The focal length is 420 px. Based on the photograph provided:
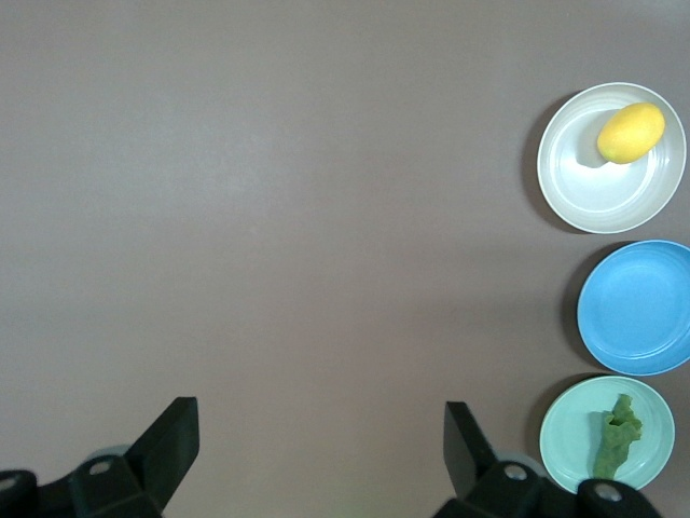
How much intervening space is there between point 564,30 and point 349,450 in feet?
2.193

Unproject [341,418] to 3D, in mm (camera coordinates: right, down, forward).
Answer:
(-11, 235, 635)

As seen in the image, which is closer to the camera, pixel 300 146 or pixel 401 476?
pixel 300 146

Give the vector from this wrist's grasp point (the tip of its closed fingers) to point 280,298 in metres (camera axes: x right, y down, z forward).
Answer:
(-0.088, -0.012, 0.444)

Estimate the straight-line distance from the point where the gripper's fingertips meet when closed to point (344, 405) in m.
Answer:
0.491

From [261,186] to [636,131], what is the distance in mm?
484

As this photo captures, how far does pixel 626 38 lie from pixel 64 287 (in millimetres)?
858

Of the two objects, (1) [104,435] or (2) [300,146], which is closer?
(2) [300,146]

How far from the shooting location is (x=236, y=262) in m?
0.602

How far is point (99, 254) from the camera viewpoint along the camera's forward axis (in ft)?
1.973

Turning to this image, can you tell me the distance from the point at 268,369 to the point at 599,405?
498 mm

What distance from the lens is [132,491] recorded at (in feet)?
0.327

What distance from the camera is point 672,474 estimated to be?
2.113 ft

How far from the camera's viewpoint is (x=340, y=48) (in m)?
0.557

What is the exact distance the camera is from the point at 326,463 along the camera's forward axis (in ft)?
2.120

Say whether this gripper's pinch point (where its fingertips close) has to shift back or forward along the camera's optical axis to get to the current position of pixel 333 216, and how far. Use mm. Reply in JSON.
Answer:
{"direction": "forward", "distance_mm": 427}

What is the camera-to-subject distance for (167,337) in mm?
619

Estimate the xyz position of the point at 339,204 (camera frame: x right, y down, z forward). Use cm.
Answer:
(-1.3, -8.3, 58.9)

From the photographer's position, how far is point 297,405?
0.633m

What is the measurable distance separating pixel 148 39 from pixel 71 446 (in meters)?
0.615

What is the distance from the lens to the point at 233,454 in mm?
646

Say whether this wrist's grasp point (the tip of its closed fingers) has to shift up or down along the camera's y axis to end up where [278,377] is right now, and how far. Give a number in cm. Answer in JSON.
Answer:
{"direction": "down", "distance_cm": 10.8}

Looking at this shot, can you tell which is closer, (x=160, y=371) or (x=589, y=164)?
(x=589, y=164)

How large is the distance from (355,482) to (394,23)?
671 mm

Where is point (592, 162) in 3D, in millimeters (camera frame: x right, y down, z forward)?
(336, -139, 570)
